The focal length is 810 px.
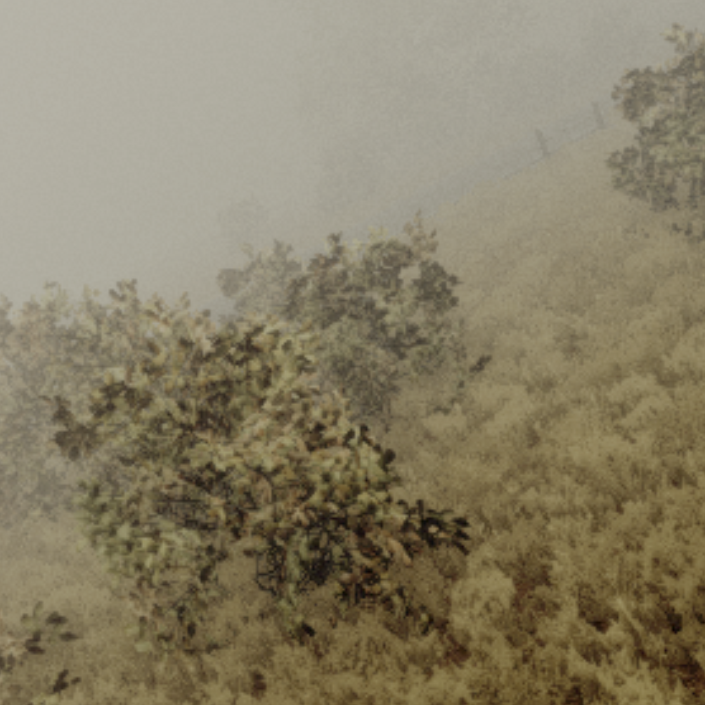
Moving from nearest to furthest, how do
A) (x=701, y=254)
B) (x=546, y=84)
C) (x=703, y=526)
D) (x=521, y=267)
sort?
(x=703, y=526)
(x=701, y=254)
(x=521, y=267)
(x=546, y=84)

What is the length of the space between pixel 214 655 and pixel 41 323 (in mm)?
6403

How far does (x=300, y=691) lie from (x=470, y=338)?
25.1ft

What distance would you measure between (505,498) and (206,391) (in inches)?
115

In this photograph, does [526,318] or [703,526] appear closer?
[703,526]

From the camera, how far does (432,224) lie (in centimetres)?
2505

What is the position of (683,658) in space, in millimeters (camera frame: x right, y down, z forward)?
(1994, 1931, 5583)

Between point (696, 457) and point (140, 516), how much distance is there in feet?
14.8

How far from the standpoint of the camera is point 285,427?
617 cm

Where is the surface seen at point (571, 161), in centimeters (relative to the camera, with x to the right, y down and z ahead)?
(583, -536, 2496)

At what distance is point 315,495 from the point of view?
6.25 m

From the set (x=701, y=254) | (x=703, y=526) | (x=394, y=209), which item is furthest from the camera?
(x=394, y=209)

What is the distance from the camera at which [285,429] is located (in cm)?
615

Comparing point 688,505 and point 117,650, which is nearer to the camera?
point 688,505

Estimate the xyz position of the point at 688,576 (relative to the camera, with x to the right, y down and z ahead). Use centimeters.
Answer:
(195, 137, 542)

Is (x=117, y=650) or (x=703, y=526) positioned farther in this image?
(x=117, y=650)

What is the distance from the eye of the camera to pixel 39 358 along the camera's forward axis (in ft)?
37.5

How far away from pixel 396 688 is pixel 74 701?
298 cm

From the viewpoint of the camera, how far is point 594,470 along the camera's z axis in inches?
297

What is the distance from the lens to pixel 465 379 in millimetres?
10893
